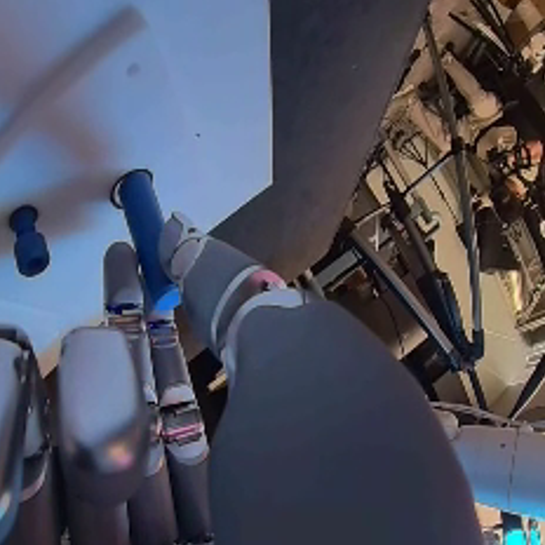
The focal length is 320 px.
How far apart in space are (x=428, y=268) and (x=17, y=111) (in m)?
0.73

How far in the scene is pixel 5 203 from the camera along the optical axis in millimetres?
92

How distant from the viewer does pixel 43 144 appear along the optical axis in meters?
0.09

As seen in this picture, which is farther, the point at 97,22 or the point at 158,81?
the point at 158,81

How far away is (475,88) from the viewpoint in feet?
6.58

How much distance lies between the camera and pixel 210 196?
0.20 metres

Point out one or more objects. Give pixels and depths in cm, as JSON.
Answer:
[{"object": "blue peg", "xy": [144, 243], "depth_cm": 12.7}]

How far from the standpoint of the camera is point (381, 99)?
25.9 centimetres

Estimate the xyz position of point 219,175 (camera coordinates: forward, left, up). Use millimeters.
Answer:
(195, 32, 49)

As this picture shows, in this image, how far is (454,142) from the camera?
2.016ft

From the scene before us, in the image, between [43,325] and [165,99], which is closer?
[165,99]

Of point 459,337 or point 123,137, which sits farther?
point 459,337

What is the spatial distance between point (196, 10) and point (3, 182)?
0.08 metres

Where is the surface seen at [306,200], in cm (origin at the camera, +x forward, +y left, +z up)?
(34.5, -3.7, 6.2)

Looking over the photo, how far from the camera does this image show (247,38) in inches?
5.07

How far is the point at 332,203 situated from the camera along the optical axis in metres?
0.41

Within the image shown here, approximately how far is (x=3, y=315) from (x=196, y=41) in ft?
0.48

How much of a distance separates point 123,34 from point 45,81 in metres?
0.03
